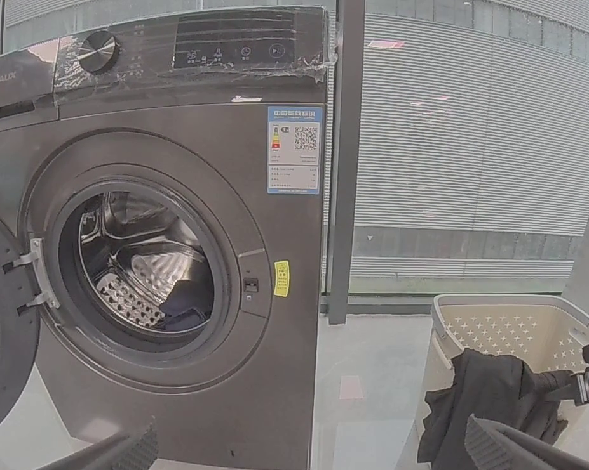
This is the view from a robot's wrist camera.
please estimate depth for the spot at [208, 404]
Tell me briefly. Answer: Close to 55.0 centimetres.
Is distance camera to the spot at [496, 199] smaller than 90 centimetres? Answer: No.
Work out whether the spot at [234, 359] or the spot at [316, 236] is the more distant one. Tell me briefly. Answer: The spot at [234, 359] is more distant.
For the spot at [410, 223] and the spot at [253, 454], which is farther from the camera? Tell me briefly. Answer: The spot at [410, 223] is farther.
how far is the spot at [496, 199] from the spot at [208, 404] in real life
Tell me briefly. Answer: Around 123.7 centimetres.
